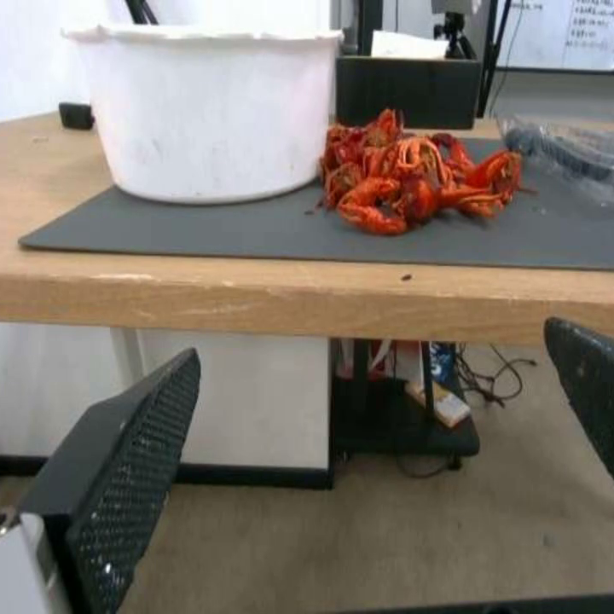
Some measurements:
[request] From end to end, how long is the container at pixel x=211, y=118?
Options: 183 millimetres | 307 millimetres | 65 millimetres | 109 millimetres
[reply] 183 millimetres
